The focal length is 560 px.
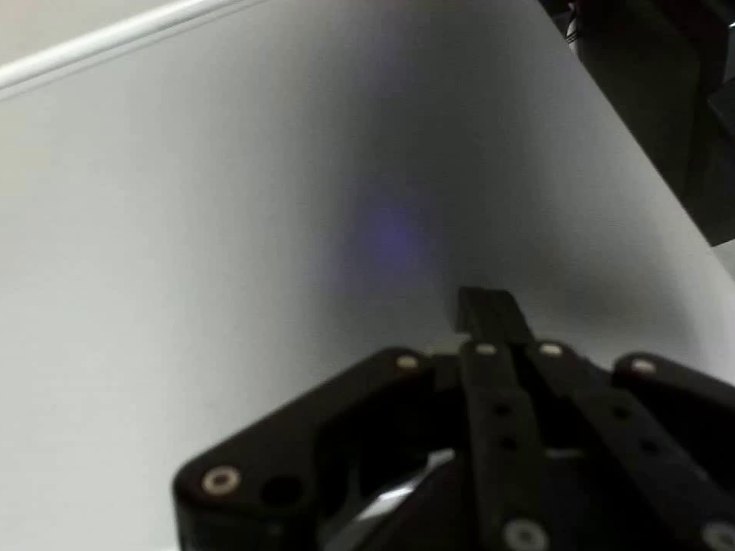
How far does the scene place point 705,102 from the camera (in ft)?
2.389

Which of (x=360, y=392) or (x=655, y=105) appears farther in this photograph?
(x=655, y=105)

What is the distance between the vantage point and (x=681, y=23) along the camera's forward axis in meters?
0.710

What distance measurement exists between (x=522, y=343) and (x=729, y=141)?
2.476 ft

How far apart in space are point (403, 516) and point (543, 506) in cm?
2.1

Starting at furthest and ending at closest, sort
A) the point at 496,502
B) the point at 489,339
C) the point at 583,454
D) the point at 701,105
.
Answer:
the point at 701,105 > the point at 489,339 > the point at 583,454 > the point at 496,502

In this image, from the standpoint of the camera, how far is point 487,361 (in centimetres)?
12.2

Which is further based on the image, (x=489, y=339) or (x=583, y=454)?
(x=489, y=339)

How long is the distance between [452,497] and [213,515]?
0.035 m

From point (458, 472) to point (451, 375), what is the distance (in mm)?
36

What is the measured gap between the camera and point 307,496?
8.7 cm

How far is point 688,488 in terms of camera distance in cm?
7.6

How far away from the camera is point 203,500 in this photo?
0.081 m

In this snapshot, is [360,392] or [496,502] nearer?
[496,502]

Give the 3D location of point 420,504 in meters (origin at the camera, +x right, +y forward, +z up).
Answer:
(0.008, 0.085, -0.035)

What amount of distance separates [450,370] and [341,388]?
0.029 metres

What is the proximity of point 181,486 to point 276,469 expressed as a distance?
0.014 metres

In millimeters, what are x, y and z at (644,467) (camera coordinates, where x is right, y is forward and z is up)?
(41, 84, -29)

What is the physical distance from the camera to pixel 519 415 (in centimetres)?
9.6

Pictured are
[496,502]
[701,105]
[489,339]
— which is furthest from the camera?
[701,105]

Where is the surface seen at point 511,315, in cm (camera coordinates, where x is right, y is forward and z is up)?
(3.8, 14.8, -1.1)

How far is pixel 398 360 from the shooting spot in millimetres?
119

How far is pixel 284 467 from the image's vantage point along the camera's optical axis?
0.293 ft
